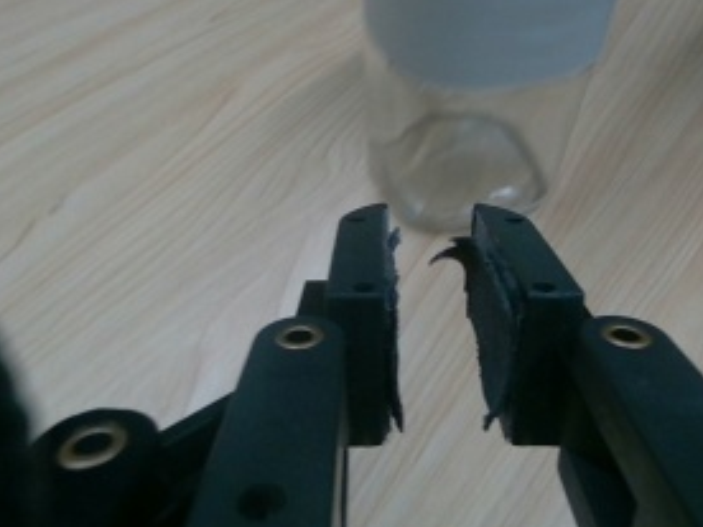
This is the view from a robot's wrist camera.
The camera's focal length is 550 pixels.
Question: Checking: how far is pixel <518, 220> from my camera right now?
Answer: 103mm

Question: Roughly how far is pixel <518, 220> from pixel <72, 47> in the actual scene?
Answer: 307mm

Question: Compute the depth of pixel <103, 362> in camera coordinates.
Answer: 192mm

Question: Which one's nearer, pixel <72, 47> or pixel <314, 141>?
Answer: pixel <314, 141>

Question: Pixel <347, 329> — depth?
Answer: 82mm

Question: Distance of pixel <503, 189> from camera < 400mm? Yes or no?
Answer: yes

Question: Could you estimate how far pixel <426, 80> is from the camera?
Answer: 167mm

